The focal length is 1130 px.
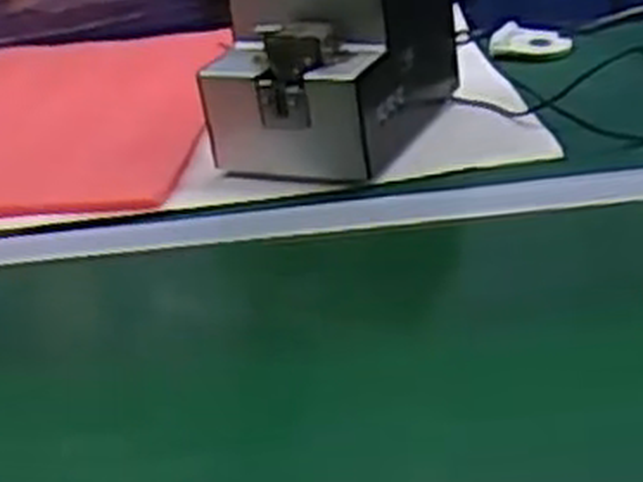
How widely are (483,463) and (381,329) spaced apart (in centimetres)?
20.7

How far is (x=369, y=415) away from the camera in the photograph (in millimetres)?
1295

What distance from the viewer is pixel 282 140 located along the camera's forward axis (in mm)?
794

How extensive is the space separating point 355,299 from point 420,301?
0.079 metres

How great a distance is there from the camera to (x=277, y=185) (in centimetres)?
81.8

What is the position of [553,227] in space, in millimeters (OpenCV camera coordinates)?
(276, -16, 1333)

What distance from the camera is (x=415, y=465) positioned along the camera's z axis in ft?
4.276

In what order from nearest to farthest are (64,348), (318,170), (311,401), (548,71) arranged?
(318,170) → (548,71) → (64,348) → (311,401)

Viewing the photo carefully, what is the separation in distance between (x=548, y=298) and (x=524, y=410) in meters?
0.139

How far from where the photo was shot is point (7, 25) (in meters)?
1.164

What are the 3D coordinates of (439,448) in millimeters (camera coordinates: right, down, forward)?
(140, 244, 1311)

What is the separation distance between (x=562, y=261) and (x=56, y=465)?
2.056ft

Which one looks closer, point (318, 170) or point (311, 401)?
point (318, 170)

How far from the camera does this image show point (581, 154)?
800 millimetres

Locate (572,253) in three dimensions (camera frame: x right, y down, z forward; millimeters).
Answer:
(301, 14, 1340)

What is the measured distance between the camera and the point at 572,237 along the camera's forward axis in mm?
1337

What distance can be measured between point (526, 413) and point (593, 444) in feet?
0.306

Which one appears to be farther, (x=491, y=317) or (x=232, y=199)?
(x=491, y=317)

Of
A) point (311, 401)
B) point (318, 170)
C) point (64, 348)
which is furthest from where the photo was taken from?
point (311, 401)

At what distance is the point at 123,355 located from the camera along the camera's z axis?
1183 mm

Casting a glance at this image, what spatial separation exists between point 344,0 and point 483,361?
64.4cm

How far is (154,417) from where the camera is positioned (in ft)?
3.916

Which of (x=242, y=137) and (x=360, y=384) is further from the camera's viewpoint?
(x=360, y=384)
